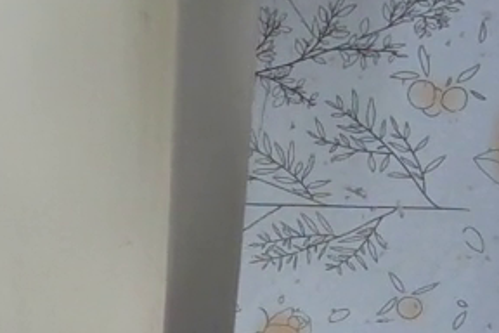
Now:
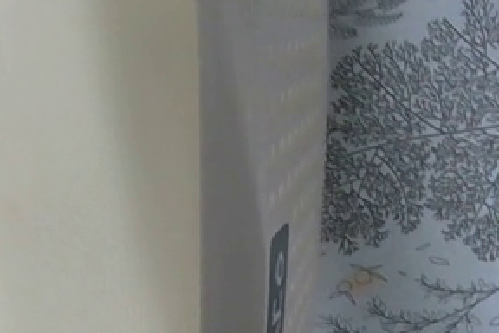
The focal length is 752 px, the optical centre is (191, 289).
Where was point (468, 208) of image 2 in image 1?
out of view
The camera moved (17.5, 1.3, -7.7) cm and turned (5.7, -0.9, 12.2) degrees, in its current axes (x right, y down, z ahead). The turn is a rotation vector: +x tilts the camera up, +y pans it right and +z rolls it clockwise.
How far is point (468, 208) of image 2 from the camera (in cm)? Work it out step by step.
Same point in image 1: out of view, so can't triangulate
Estimated depth ≈ 31.6 cm
